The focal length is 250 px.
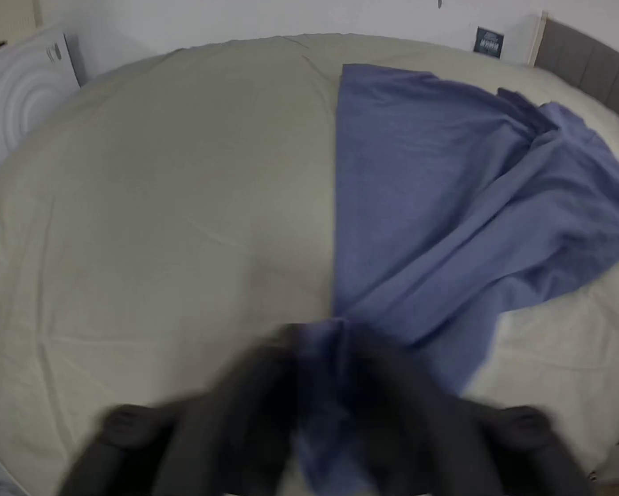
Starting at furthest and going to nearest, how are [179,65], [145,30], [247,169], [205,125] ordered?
[145,30], [179,65], [205,125], [247,169]

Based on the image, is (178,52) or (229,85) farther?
(178,52)

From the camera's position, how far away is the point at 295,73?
33.5cm

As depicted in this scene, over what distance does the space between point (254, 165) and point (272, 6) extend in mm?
932

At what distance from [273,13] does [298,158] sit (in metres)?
0.924

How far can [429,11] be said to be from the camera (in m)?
0.630

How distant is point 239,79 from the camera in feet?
1.051

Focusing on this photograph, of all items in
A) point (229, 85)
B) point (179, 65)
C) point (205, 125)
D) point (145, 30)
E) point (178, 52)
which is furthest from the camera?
point (145, 30)

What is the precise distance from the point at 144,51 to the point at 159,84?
30.66 inches

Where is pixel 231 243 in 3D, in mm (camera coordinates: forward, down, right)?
(158, -2, -50)

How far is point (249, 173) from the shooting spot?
0.193 m

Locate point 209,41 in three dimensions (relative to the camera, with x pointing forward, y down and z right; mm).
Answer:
(722, -796, -423)

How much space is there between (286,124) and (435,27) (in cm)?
106.7

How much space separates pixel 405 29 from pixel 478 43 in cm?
39.9

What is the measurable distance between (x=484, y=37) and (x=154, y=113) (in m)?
1.349

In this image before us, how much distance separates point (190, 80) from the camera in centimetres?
32.6

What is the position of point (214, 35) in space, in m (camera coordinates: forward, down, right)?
(0.701, -0.811, -0.397)

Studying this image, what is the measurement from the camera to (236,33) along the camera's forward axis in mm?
709

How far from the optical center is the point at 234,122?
0.786ft

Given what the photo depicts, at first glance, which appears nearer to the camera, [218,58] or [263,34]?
[218,58]

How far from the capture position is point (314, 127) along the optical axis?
0.776 ft

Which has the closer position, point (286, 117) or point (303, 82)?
point (286, 117)

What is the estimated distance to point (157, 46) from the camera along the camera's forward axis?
68.8 cm
